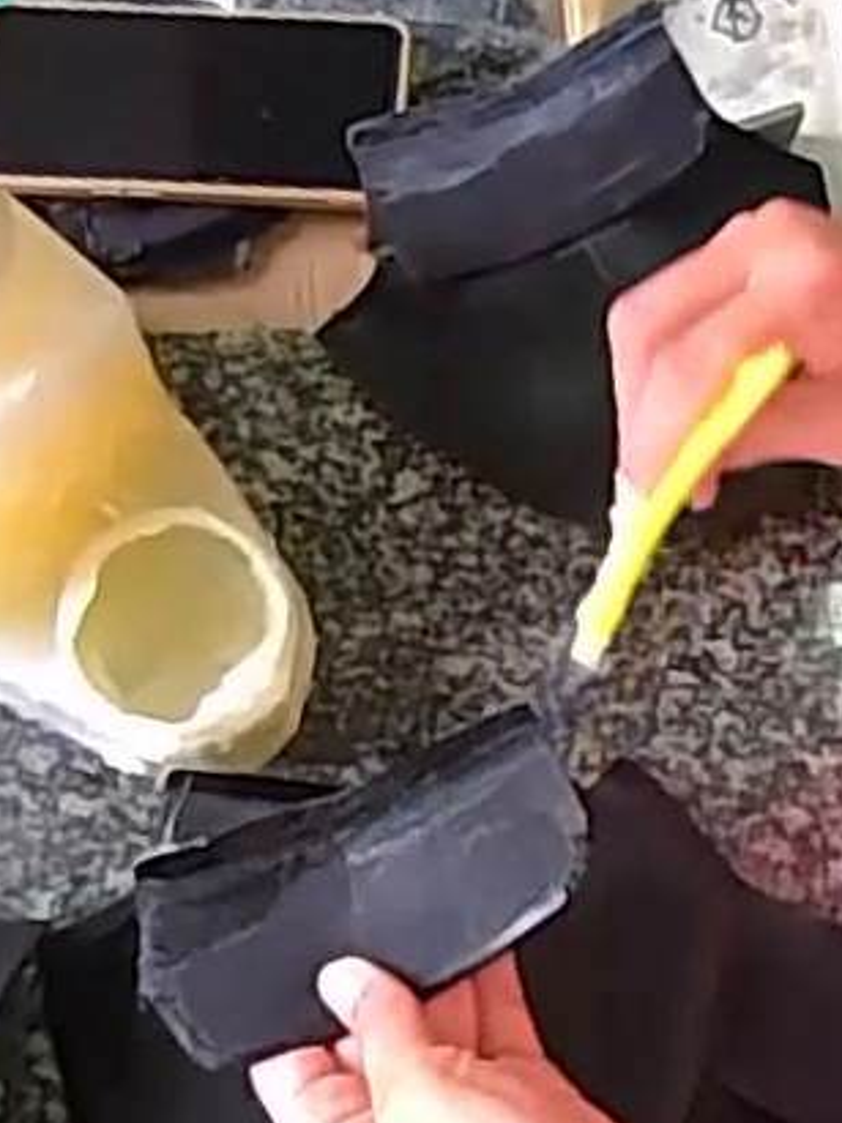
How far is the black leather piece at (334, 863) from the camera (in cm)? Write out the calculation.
Edge pixels: (137, 987), (582, 810)
Actual span ≈ 13.1 cm
Span in the image = √((582 − 137)² + (987 − 810)²) = 479 px
Focal length ≈ 1650 px
Distance = focal length × actual span / span in the image = 1650 × 13.1 / 479 = 45.1 cm
